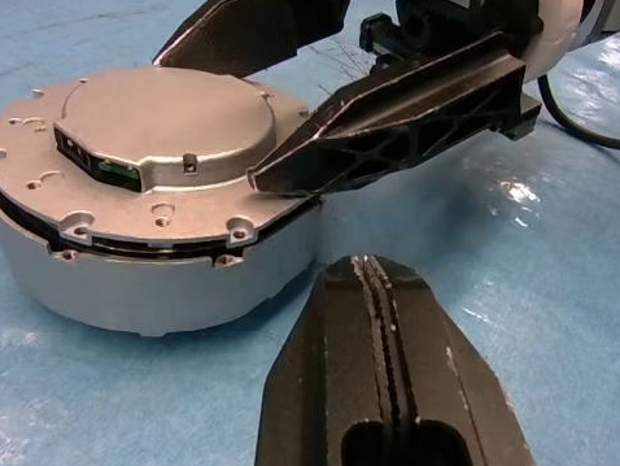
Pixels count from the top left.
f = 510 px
Is it the spot at pixel x=492, y=205 or the motor housing at x=151, y=264 that's farther from the camera?
[A] the motor housing at x=151, y=264
[B] the spot at pixel x=492, y=205
[B]
Is the distance from the camera to the spot at pixel x=273, y=159 smaller than the distance from the camera to the spot at pixel x=452, y=325?
[A] Yes
[B] No
[B]
What's the range from the camera to the spot at pixel x=173, y=445?
[A] 18.1cm
[B] 11.5cm
[C] 7.3cm
[D] 28.6cm
[B]
closest to cam between the spot at pixel x=568, y=295 and the spot at pixel x=136, y=36?
[A] the spot at pixel x=568, y=295
[B] the spot at pixel x=136, y=36
[A]
